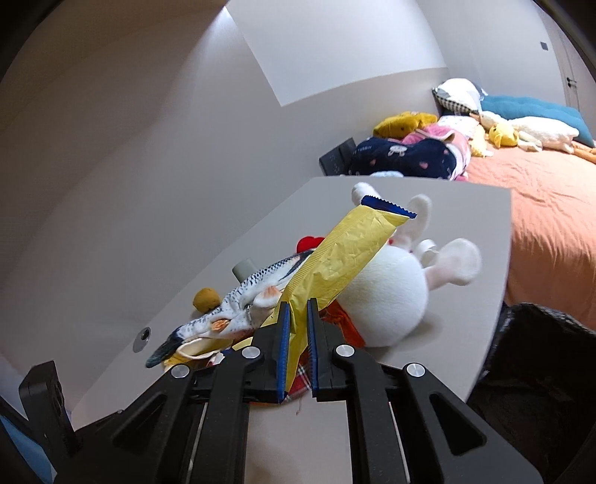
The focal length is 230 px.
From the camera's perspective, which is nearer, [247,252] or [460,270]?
[460,270]

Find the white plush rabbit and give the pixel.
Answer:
[387,297]

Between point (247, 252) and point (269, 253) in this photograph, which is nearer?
point (269, 253)

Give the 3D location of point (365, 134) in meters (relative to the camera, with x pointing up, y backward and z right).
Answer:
(0.413, -0.714, 0.240)

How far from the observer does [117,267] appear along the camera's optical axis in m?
0.34

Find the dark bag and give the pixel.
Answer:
[540,372]

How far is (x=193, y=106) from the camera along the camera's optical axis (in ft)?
1.19

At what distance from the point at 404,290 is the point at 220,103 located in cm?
48.9

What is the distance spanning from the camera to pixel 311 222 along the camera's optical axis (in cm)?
42.9

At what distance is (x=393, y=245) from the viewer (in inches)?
7.57

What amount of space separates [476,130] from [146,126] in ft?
5.15

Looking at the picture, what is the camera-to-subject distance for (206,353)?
21.8 cm

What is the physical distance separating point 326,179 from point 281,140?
0.500 feet

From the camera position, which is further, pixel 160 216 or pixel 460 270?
pixel 160 216

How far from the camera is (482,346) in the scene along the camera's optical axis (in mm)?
142

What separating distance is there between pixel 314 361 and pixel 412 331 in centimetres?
15.8

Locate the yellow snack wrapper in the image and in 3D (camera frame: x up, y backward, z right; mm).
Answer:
(347,257), at (-4, -136, 30)

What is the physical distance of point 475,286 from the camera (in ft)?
0.61

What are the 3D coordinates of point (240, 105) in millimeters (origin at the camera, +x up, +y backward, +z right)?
(325, -426, -130)

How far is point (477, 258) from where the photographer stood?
0.15 meters
